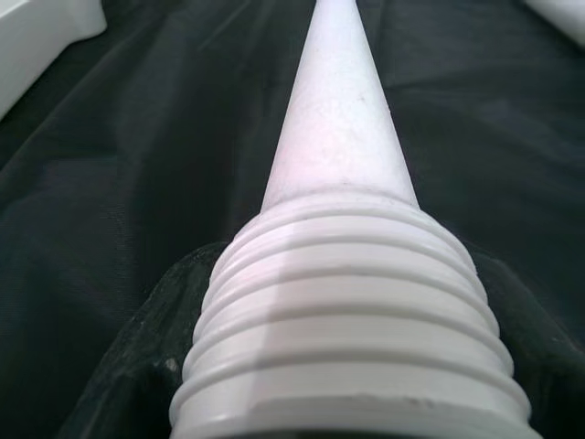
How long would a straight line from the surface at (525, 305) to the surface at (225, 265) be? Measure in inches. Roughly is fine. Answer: 2
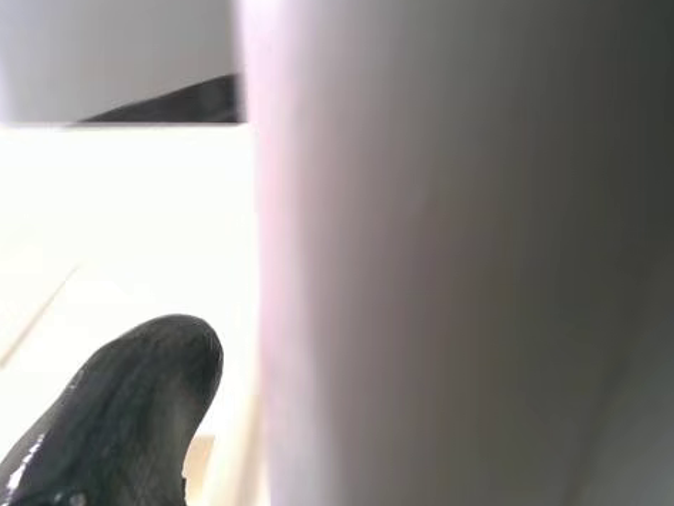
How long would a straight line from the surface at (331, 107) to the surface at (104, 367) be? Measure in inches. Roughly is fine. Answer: 2
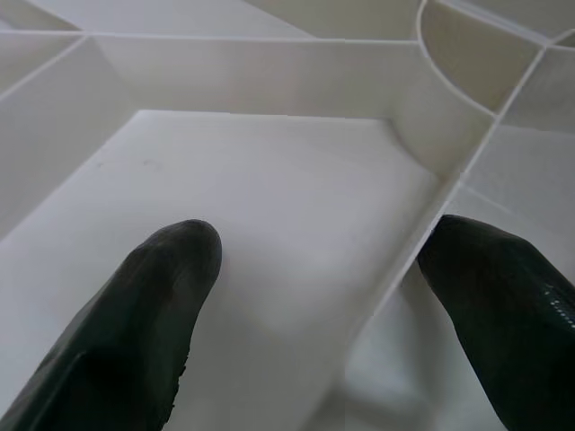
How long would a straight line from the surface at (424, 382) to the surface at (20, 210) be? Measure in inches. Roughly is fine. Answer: 5
